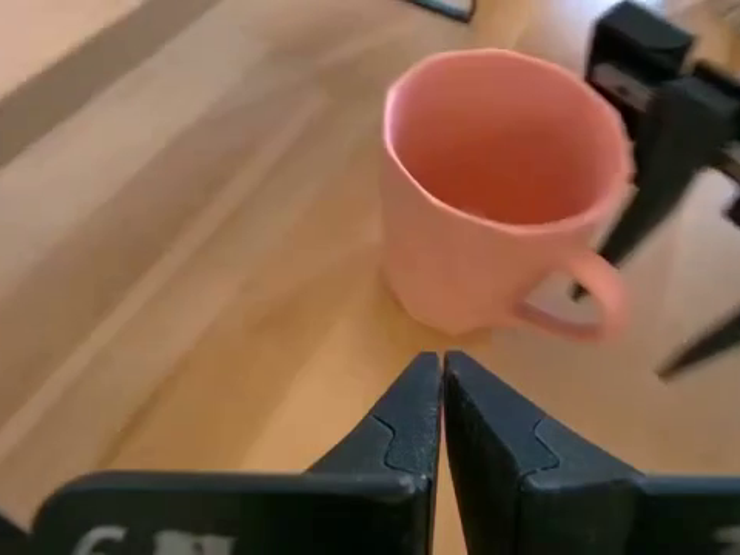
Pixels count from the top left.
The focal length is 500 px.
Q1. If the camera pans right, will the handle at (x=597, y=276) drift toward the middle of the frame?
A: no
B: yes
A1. B: yes

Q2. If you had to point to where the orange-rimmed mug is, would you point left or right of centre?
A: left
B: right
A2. B: right

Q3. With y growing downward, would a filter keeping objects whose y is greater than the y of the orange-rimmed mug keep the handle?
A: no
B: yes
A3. B: yes

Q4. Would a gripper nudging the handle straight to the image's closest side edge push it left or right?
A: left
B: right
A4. B: right

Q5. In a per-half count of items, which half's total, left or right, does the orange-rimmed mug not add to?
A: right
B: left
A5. B: left

